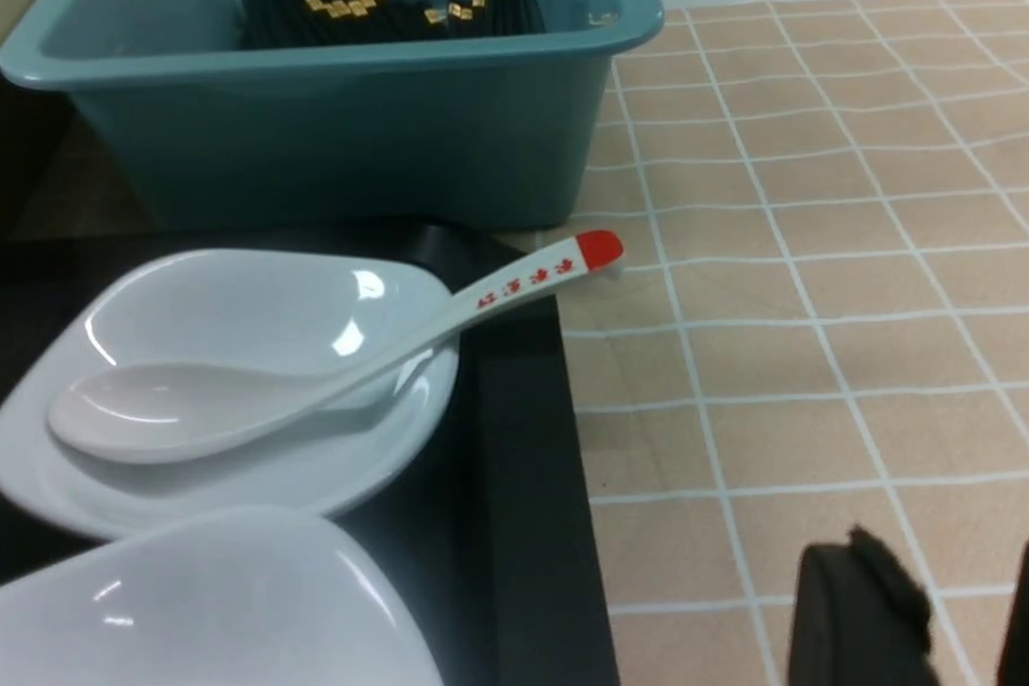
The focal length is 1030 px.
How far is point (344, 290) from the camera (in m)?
0.34
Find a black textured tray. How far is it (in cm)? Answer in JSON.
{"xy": [472, 530], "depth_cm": 27.4}
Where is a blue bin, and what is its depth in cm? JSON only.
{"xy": [406, 128], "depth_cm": 36.5}
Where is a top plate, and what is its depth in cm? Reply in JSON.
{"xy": [290, 313], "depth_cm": 33.9}
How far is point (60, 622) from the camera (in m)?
0.24
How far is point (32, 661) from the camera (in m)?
0.24
